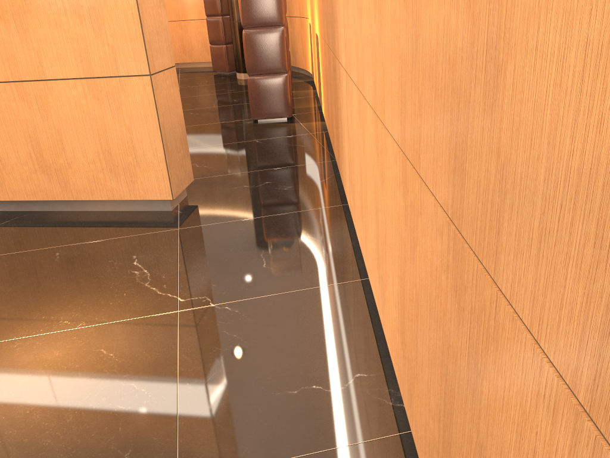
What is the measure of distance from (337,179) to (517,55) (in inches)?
135

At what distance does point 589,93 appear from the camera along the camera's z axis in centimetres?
50

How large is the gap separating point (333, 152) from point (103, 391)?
10.4 ft

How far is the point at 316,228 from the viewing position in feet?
10.8

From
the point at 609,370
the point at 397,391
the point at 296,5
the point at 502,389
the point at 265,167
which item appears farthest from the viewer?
the point at 296,5

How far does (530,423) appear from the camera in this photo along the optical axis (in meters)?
0.70

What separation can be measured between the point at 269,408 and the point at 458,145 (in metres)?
1.31

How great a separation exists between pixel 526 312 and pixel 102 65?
324cm

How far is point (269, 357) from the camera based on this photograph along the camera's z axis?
2.15m

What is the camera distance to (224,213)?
361 cm

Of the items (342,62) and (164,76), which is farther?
(164,76)

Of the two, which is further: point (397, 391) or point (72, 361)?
point (72, 361)

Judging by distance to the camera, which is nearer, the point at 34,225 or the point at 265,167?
the point at 34,225

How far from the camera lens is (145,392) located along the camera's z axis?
2014 mm

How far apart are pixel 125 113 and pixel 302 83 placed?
210 inches

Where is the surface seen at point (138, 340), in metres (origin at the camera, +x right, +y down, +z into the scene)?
(-0.73, 0.49, 2.32)

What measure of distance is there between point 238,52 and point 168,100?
5900 millimetres

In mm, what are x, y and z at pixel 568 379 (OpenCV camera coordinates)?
(290, 165, 581)

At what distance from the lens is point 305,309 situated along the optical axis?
2460 millimetres

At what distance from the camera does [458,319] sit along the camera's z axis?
1.00 metres

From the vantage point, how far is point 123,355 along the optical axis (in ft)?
7.33

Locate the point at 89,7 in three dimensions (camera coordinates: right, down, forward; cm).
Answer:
(-129, -132, 316)

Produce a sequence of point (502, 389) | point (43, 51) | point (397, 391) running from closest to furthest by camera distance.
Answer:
point (502, 389) < point (397, 391) < point (43, 51)
